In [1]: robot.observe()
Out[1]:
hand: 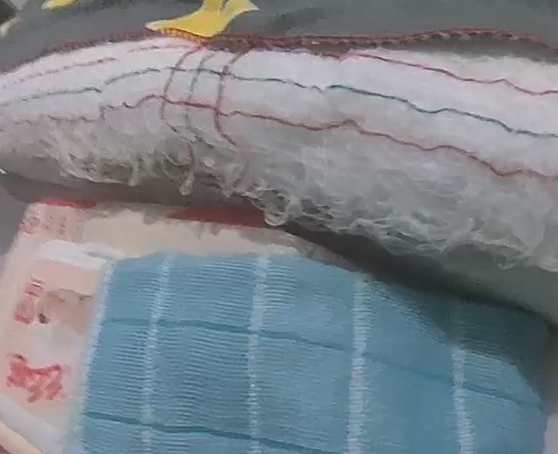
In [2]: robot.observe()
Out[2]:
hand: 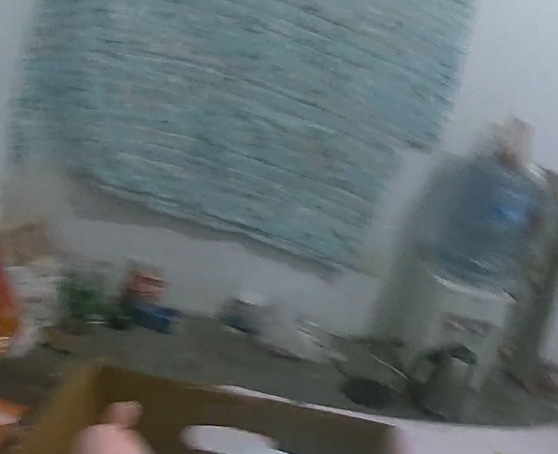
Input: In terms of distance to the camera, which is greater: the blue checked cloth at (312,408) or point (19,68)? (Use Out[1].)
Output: point (19,68)
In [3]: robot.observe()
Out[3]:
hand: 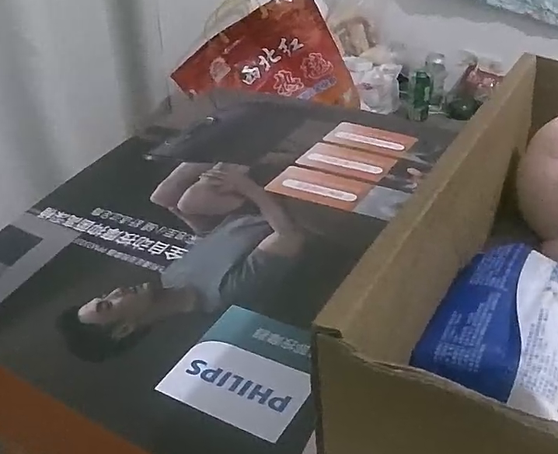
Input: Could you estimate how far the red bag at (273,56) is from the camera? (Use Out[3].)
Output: 55.8 inches
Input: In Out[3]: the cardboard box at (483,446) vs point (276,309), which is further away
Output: point (276,309)
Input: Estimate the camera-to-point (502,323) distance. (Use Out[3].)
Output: 11.0 inches
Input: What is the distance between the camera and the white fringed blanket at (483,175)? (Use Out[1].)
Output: 4.9 inches
